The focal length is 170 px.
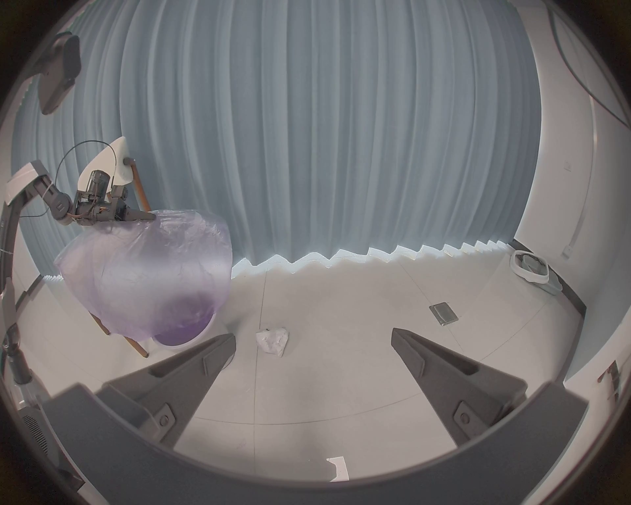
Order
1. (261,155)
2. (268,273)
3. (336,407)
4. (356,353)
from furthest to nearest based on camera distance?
(268,273) > (261,155) > (356,353) > (336,407)

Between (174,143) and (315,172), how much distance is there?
0.658 m

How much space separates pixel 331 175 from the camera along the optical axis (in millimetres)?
716

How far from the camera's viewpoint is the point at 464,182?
0.719 m

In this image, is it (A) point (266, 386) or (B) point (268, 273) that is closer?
(A) point (266, 386)

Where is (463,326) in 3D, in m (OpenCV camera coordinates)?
(0.625, 0.307, 0.536)

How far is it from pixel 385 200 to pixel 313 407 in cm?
90.3

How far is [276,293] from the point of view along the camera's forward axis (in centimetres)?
76.8

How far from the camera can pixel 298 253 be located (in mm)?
927

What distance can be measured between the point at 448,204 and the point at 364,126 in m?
0.651

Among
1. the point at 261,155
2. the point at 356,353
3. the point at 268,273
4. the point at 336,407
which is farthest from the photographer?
the point at 268,273

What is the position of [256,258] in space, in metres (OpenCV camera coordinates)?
(-0.317, 0.028, 0.902)

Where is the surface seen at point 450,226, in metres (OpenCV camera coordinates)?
(0.845, -0.171, 0.882)

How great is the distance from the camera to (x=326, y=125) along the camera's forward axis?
601 mm

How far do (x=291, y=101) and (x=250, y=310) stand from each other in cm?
86.5

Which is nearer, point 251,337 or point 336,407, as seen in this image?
point 336,407

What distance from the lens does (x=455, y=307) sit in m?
0.618

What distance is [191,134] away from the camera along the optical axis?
0.503 meters

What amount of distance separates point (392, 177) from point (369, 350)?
753mm

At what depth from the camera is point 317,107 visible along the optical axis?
57.1 centimetres

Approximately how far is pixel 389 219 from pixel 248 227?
28.96 inches

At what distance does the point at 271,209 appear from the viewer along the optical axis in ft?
2.673

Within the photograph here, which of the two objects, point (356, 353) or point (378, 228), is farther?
point (378, 228)
